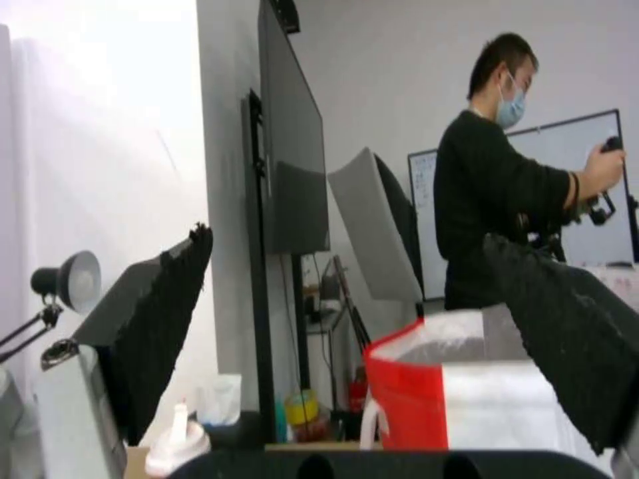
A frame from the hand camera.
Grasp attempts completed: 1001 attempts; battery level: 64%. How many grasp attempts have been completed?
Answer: 1001 attempts.
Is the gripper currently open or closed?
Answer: The gripper is open.
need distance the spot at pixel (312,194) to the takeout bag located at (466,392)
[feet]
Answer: 4
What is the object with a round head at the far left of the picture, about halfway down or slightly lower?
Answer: A desk lamp.
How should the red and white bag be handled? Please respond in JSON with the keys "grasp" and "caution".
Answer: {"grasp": "Pinch the upper rim or the handle gently between the fingers.", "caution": "Lift slowly and keep it upright, as the contents may shift."}
